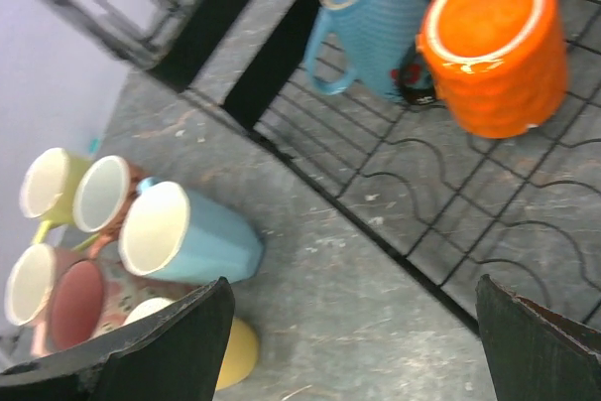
Prompt: If the arm picks up objects in order from the right of the image to the left, which does it grab first, the orange mug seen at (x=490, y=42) or the light blue cup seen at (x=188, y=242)?
Response: the orange mug

Prompt: If you cut the photo in half but wanted to keep the light blue cup, which half would you keep, right or left?
Response: left

Prompt: In a Cartesian frame with y pointing up over the image, would subtracting the y of the orange mug from the y of the light blue cup give a positive or negative number?
Response: negative

Prompt: If this photo were flipped top-to-bottom, on which side would the orange mug appear, right or left?
Response: right

